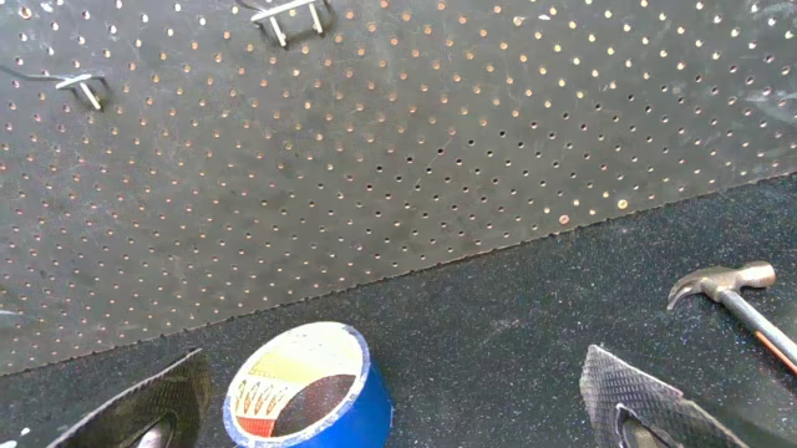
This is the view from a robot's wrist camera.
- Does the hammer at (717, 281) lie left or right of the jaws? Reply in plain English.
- To reach the hammer at (717, 281), the hand has to go right.
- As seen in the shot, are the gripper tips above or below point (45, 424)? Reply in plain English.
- The gripper tips appear above point (45, 424) in the shot.
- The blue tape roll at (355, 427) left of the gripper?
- Yes
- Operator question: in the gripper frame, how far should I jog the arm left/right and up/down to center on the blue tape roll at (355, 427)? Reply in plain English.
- The in-plane displacement from the gripper axis to the blue tape roll at (355, 427) amounts to 2.4 centimetres left and 12.4 centimetres down.
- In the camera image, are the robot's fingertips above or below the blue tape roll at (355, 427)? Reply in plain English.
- The robot's fingertips appear above the blue tape roll at (355, 427) in the camera image.
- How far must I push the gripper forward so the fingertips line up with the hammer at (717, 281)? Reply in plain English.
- Only counting the approach direction, the hammer at (717, 281) is forward of the fingertip plane by 13.8 centimetres.
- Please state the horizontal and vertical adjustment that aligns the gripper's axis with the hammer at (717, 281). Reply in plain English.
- To line the gripper up with the hammer at (717, 281) in its own frame, it should move 19.9 centimetres right and 7.6 centimetres down.
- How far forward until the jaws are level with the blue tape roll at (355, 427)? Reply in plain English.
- The approach-axis offset between the TCP and the blue tape roll at (355, 427) is 6.8 centimetres.
